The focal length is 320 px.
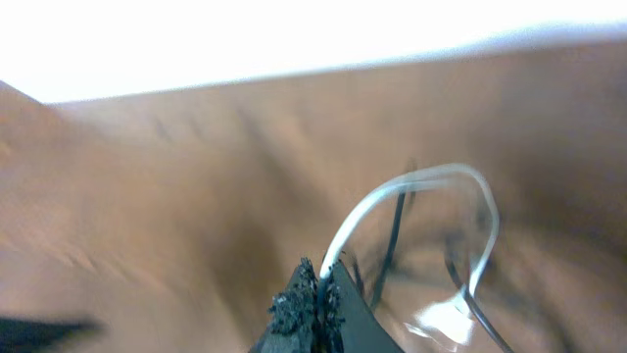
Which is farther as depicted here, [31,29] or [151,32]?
[31,29]

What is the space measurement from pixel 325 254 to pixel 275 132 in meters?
0.199

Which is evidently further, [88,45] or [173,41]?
[88,45]

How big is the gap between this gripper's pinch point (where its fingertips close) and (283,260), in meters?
0.289

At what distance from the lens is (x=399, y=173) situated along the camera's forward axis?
36.6cm

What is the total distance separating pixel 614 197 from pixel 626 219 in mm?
20

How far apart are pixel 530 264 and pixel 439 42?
0.272 m

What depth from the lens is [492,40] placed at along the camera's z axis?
37.3 cm

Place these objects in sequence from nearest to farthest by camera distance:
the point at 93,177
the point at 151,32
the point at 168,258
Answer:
the point at 168,258 → the point at 151,32 → the point at 93,177

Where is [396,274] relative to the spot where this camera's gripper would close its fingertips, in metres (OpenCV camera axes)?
(0.087, 0.065, 0.225)

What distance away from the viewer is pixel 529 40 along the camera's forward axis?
14.27 inches

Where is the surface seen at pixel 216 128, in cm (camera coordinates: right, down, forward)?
(-15.6, -7.6, 52.4)

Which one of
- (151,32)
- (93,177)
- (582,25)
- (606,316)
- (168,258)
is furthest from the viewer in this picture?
(93,177)

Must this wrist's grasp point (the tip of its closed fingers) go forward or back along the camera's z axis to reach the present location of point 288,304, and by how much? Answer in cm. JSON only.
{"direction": "back", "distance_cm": 2.1}

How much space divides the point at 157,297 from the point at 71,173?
0.390 meters

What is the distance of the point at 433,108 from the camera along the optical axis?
0.385m

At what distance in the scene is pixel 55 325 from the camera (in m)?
0.226

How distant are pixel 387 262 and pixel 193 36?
42.0 cm

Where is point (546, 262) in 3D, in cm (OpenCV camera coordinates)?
(20.7, 7.7, 27.6)

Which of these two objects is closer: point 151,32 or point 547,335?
point 547,335

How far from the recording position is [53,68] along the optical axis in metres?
0.656

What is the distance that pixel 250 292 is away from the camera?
0.373 metres

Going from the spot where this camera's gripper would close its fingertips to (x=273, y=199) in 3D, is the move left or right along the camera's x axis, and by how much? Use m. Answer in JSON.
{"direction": "left", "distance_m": 0.048}

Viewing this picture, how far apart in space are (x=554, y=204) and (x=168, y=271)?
45.6 cm

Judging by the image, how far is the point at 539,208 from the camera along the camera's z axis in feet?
0.970

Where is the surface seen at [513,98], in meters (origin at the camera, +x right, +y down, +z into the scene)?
(0.226, -0.085, 0.351)

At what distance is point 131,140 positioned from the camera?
604 mm
